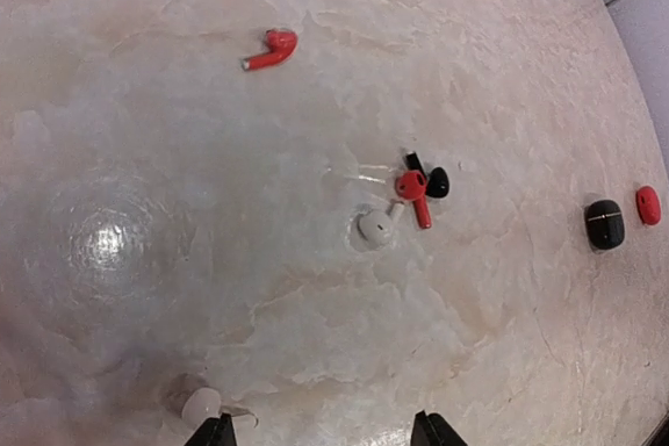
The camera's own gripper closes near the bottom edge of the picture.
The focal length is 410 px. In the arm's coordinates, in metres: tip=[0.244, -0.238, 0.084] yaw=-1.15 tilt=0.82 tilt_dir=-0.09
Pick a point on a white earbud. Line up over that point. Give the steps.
White earbud: pixel (375, 224)
Spot straight below the gripper: (238, 393)
Offset right in the image ~ 0.063 m
Offset up in the image ~ 0.075 m
Image right, in the arm's axes = (cos(yaw), sin(yaw)) = (cos(-1.15), sin(-1.15)) = (0.408, -0.913)
Image up, in the arm's axes = (-sin(yaw), cos(yaw)) = (0.913, 0.408)
Move = offset right * image right + offset up * image up = 0.063 * (0.408, -0.913) + 0.075 * (0.913, 0.408) = (0.094, -0.027) m
Target = tip + move = (0.244, -0.238) + (0.094, -0.027) = (0.338, -0.265) m
Distance to move = sqrt(0.094**2 + (-0.027)**2) = 0.098 m
Lined up to begin with (within 0.02 m)? 0.098 >= 0.02, so no
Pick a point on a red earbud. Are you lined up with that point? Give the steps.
Red earbud: pixel (279, 40)
Spot straight below the gripper: (238, 393)
Offset right in the image ~ 0.012 m
Offset up in the image ~ 0.166 m
Image right, in the arm's axes = (cos(yaw), sin(yaw)) = (cos(-1.15), sin(-1.15)) = (0.408, -0.913)
Image up, in the arm's axes = (-sin(yaw), cos(yaw)) = (0.913, 0.408)
Move = offset right * image right + offset up * image up = 0.012 * (0.408, -0.913) + 0.166 * (0.913, 0.408) = (0.156, 0.057) m
Target = tip + move = (0.244, -0.238) + (0.156, 0.057) = (0.400, -0.181) m
Distance to move = sqrt(0.156**2 + 0.057**2) = 0.166 m
Lined up (within 0.02 m)? 0.166 >= 0.02, so no
